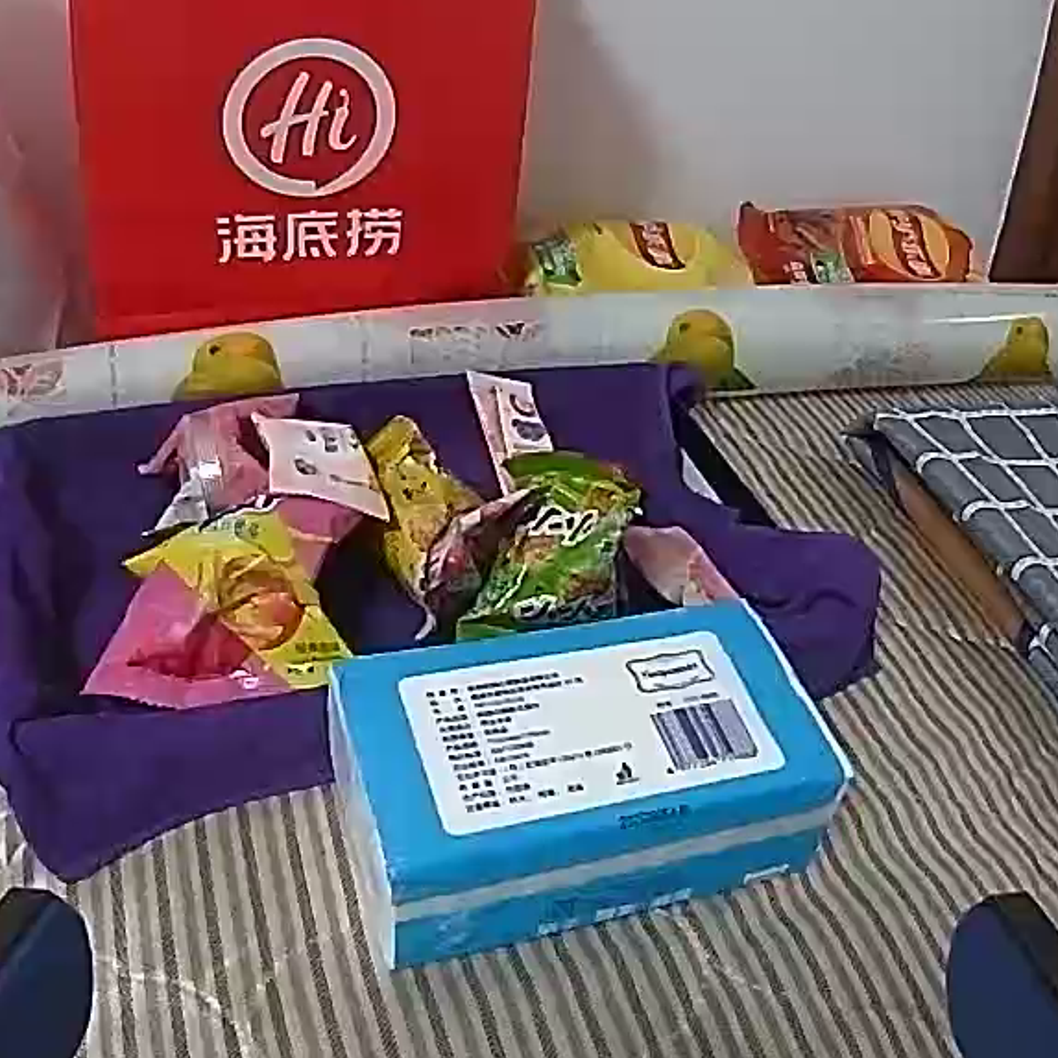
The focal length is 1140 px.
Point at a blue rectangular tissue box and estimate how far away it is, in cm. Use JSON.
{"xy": [564, 778], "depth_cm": 34.6}
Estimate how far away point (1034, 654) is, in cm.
49.1
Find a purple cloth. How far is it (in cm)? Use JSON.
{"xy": [93, 787], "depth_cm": 36.4}
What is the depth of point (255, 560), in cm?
40.8
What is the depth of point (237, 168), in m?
0.522
